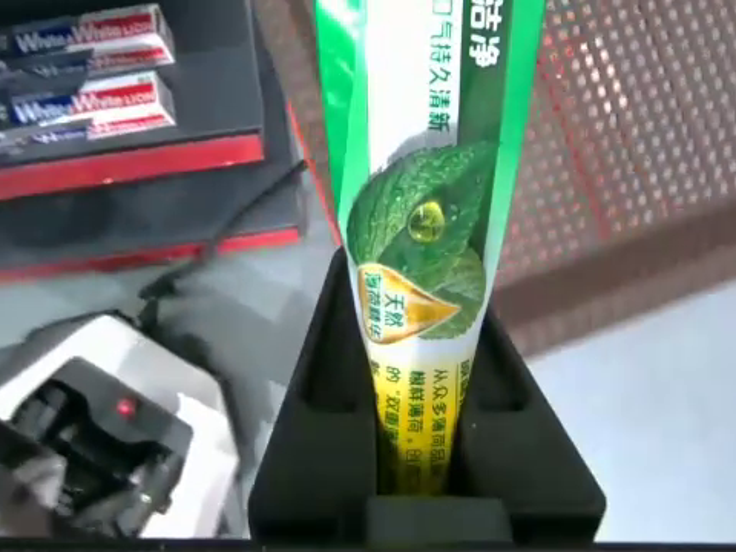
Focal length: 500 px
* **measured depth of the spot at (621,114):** 0.335 m
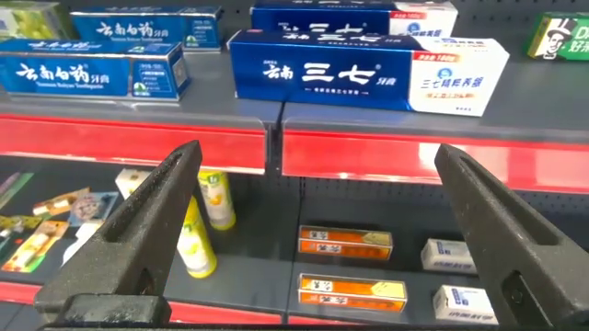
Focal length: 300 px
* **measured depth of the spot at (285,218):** 0.666 m
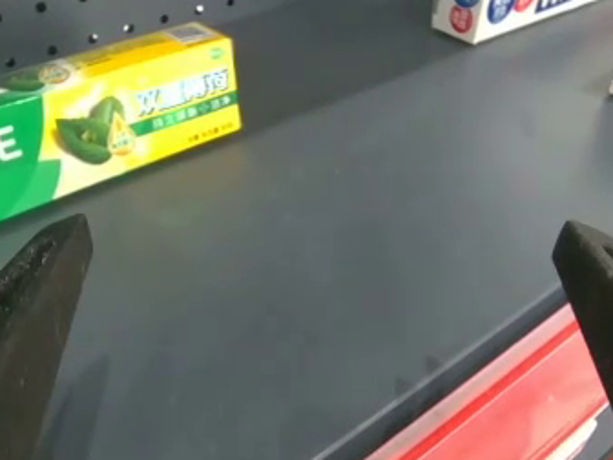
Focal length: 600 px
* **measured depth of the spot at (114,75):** 0.237 m
